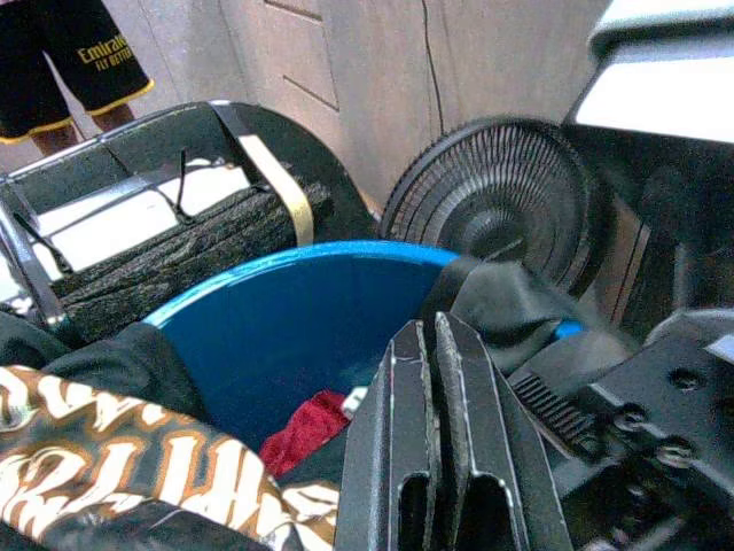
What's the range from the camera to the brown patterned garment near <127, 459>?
It's 225 mm away.
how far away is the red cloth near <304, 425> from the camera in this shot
Depth: 368 mm.
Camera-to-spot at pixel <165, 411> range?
I'd estimate 250 mm.
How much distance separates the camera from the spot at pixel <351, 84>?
Close to 1114 mm.
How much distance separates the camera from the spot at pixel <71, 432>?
Looks like 226 mm.
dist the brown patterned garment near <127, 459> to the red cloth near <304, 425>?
About 160 mm, straight-line.
